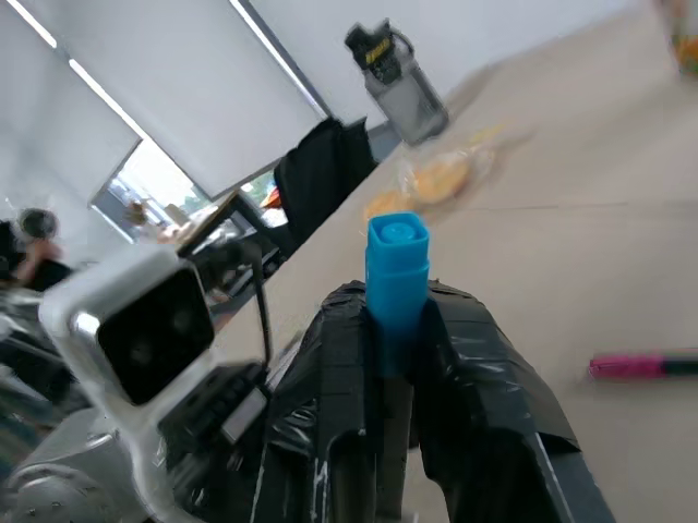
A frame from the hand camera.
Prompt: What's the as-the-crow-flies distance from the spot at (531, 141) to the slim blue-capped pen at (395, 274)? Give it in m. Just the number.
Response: 0.405

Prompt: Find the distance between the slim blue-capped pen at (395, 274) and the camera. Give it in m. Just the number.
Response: 0.073

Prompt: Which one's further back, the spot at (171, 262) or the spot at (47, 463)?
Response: spot at (47, 463)

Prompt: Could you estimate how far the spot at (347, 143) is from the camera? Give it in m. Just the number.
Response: 0.873

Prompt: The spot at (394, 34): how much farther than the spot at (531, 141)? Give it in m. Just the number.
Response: 0.173

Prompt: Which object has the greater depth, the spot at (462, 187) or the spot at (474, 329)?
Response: spot at (462, 187)

